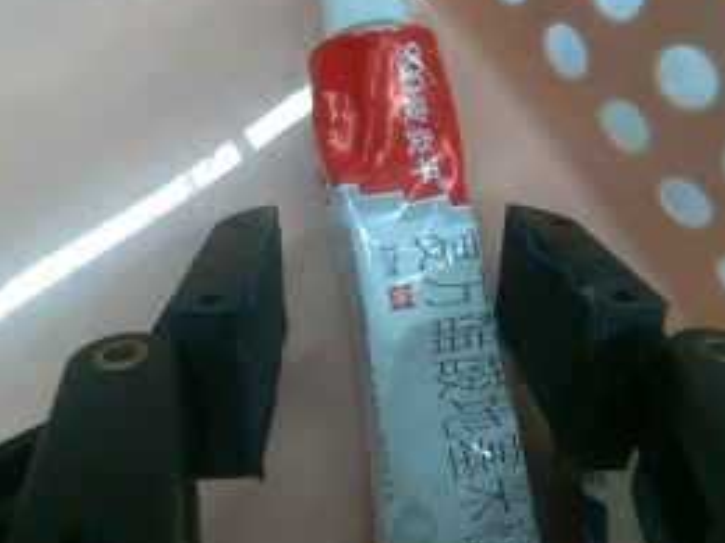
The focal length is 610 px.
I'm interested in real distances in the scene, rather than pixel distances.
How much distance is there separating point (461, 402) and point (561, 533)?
0.034 metres

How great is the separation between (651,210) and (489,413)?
0.143 feet

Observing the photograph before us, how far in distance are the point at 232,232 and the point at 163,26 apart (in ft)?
0.166

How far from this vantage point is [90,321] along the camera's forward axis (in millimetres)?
107

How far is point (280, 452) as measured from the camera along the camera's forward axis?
0.106 m

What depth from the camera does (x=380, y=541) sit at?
9.5cm

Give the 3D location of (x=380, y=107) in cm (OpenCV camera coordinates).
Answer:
(0.3, -2.6, 9.5)

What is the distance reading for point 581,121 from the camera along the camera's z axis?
10.3 centimetres

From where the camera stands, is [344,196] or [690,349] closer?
[690,349]

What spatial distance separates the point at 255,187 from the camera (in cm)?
11.2

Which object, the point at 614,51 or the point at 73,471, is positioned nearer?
the point at 73,471

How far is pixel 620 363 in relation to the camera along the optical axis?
0.071 meters

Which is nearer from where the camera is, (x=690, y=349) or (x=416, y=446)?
(x=690, y=349)

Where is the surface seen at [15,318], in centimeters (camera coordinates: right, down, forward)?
(-6.2, 0.9, 10.7)

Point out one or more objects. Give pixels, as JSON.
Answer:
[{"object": "red top band", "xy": [388, 118]}]

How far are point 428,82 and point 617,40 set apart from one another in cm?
2.8

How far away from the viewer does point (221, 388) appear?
7.3 cm

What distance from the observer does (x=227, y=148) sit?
0.370 ft
